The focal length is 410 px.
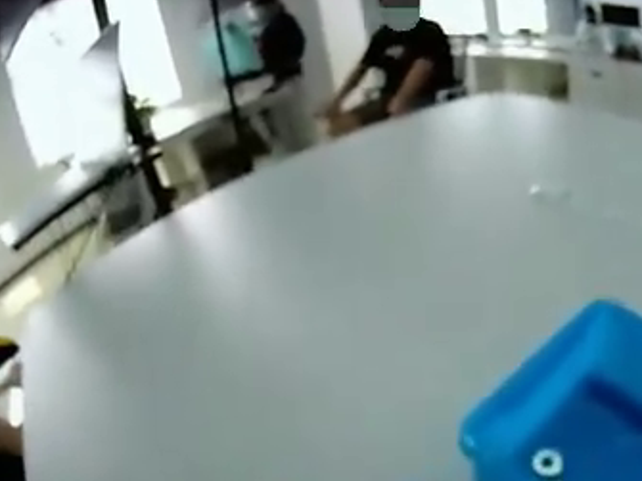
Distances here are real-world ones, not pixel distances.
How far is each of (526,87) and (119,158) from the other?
318.0 centimetres

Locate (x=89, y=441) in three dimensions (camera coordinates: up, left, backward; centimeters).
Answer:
(-14.3, 19.4, -25.9)

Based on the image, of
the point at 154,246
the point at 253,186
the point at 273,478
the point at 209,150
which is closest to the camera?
the point at 273,478

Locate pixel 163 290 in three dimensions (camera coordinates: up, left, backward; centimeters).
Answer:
(-4.7, 17.7, -43.1)

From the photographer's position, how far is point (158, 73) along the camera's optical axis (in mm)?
3306

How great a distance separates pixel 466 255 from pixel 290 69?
2.077m

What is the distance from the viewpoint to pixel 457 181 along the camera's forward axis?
1.619 feet

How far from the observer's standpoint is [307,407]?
0.785ft

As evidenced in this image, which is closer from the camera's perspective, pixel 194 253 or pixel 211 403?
pixel 211 403

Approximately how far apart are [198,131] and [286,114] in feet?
1.673

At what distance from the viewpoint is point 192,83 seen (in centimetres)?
349.9

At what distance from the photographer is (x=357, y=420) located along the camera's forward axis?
22.0cm

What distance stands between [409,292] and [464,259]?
64 mm

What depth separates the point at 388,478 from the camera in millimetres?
181

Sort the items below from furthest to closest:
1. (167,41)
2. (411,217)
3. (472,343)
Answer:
1. (167,41)
2. (411,217)
3. (472,343)

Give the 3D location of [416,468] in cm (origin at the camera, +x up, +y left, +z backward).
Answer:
(-11.7, -4.7, -18.2)

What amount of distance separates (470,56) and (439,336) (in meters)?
2.949

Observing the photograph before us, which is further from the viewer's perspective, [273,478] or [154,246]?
[154,246]

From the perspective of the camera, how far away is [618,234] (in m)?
0.322

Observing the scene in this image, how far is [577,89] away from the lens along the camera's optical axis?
2.014 metres

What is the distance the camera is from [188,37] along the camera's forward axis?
3326 mm

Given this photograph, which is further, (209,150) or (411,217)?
(209,150)
